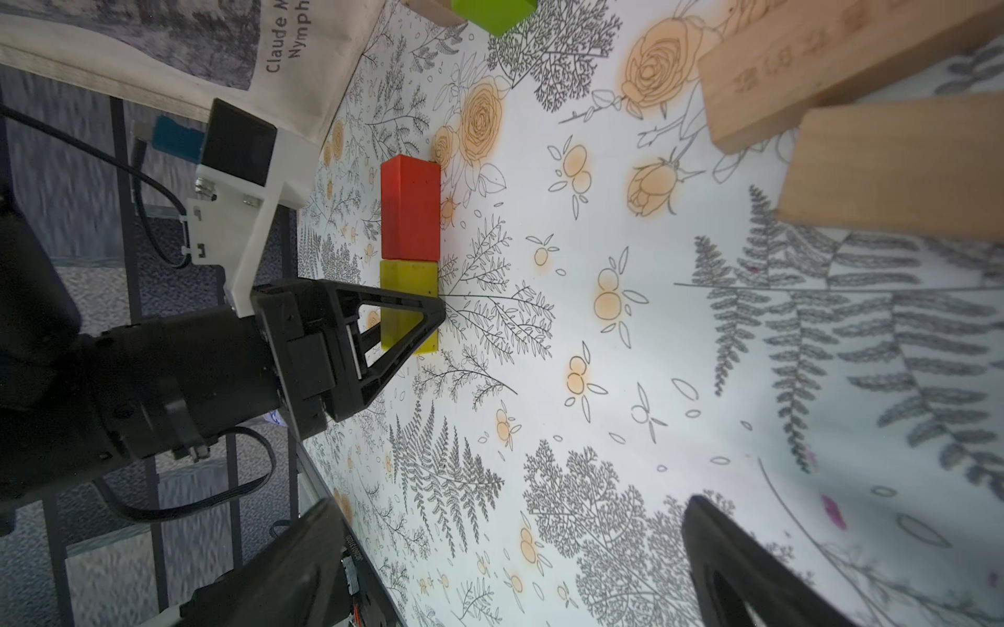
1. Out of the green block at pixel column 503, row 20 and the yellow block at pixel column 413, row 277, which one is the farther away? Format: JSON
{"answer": "yellow block"}
